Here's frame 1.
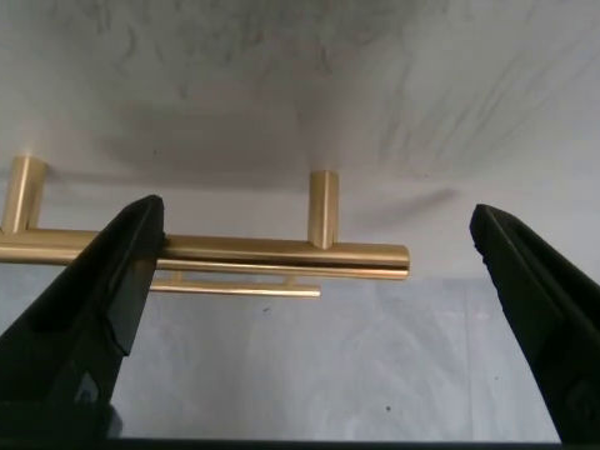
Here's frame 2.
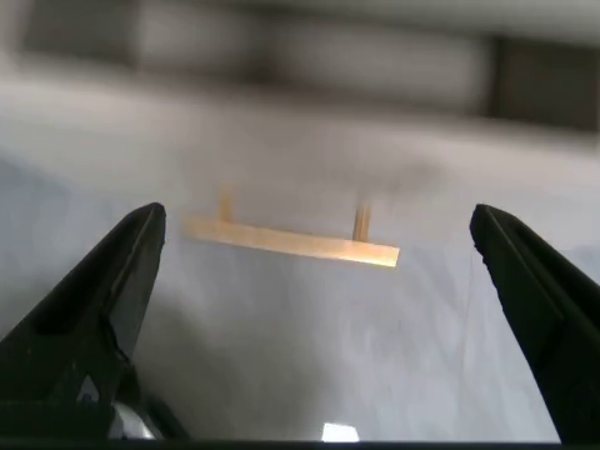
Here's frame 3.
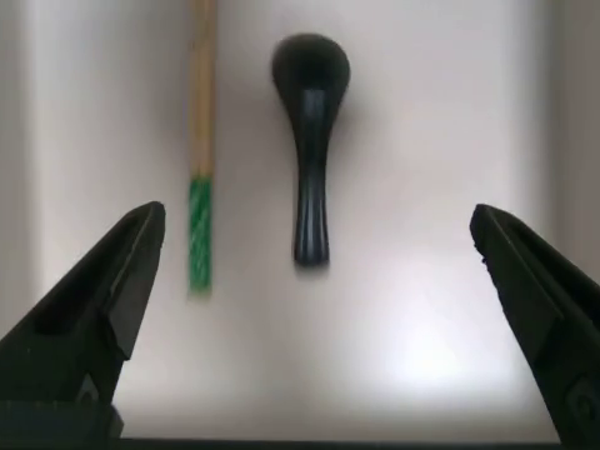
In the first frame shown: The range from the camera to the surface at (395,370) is 19.9 inches.
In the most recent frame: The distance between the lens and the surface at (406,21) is 9.1 inches.
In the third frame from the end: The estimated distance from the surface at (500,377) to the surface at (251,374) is 12.2 inches.
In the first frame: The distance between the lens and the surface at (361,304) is 20.3 inches.
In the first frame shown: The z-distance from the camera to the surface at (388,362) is 19.9 inches.
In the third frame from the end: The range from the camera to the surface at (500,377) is 20.2 inches.
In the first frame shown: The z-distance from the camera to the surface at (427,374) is 20.0 inches.
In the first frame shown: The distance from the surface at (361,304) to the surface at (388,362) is 3.0 inches.
